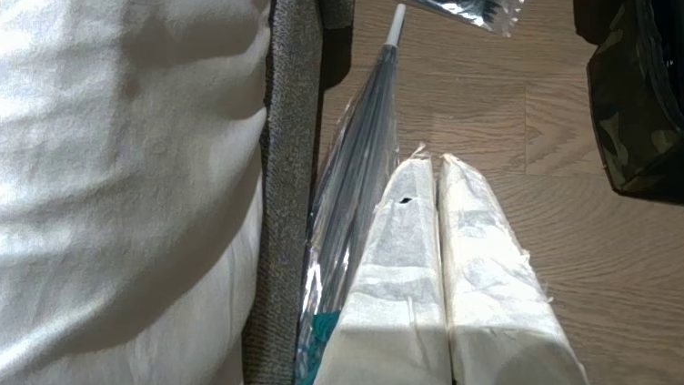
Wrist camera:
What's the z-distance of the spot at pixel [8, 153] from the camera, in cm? 18.5 cm
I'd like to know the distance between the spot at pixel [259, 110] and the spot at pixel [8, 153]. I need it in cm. 22.9 cm
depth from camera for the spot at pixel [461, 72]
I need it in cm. 79.5 cm
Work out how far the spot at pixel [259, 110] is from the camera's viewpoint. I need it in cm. 40.5 cm
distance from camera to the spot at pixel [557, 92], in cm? 77.6 cm
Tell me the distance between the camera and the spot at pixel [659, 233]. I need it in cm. 70.9 cm
